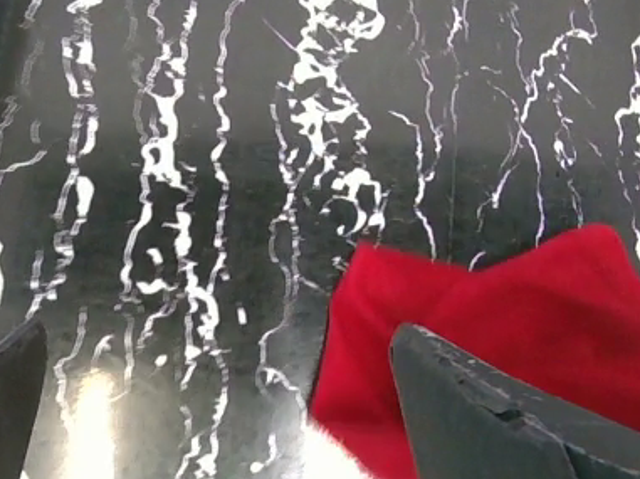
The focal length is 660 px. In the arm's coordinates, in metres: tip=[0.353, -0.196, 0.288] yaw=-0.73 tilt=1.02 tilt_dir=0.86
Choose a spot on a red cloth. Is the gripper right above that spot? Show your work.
Red cloth: at (566, 318)
Spot straight below the gripper: (235, 355)
Offset right in the picture ≈ 0.205 m
Offset up in the picture ≈ 0.025 m
Picture right, in the arm's axes = (cos(yaw), sin(yaw)) = (cos(-0.73), sin(-0.73)) = (0.745, -0.667)
Picture up, in the arm's axes = (-sin(yaw), cos(yaw)) = (0.667, 0.745)
Move = offset right · picture right + offset up · picture up = 0.205 · (0.745, -0.667) + 0.025 · (0.667, 0.745) = (0.169, -0.118) m
Target = tip + move = (0.353, -0.196) + (0.169, -0.118) = (0.522, -0.314) m
Length of the move = √(0.169² + (-0.118)²) = 0.206 m
Lined up (within 0.02 m)? 0.206 ≥ 0.02, so no
